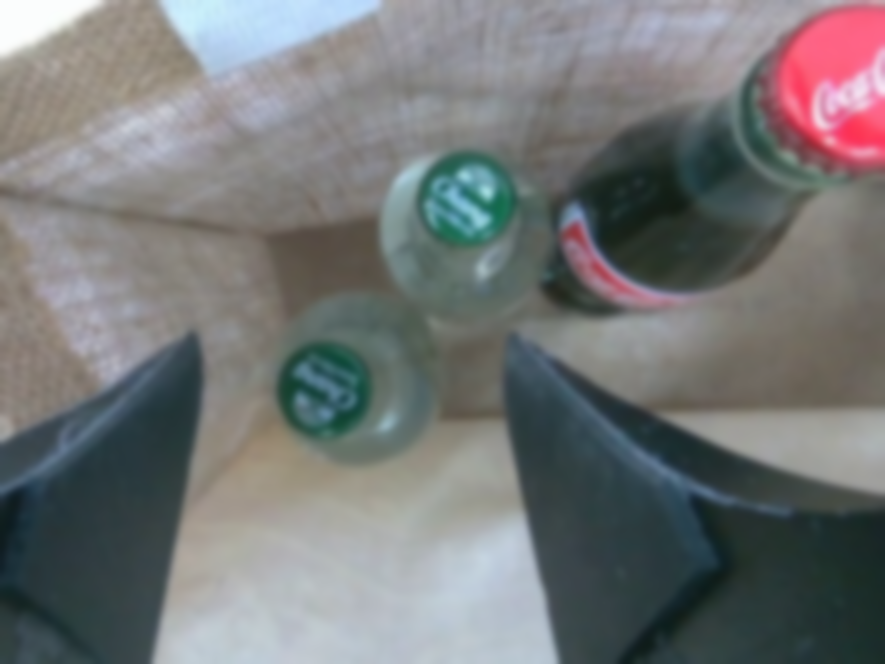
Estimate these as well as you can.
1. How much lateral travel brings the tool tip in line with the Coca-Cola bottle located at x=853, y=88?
right by 78 mm
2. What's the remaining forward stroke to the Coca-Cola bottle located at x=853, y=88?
7 mm
